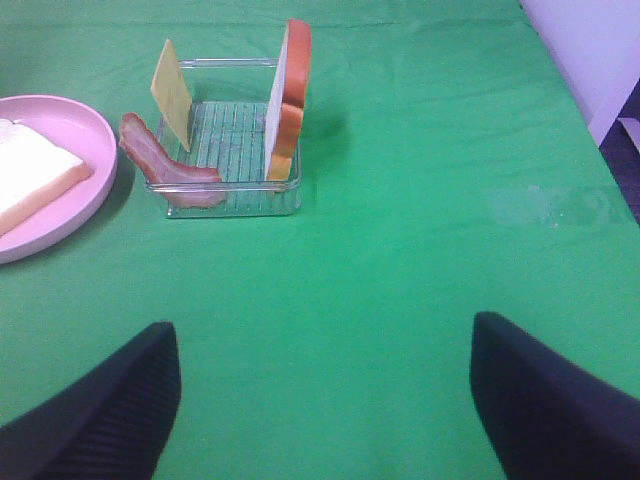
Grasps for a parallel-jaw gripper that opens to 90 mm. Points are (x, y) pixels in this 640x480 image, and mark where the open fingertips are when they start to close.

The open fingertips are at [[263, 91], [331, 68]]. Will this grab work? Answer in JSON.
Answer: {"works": true}

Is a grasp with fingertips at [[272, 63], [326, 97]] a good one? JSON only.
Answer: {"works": false, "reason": "off_balance"}

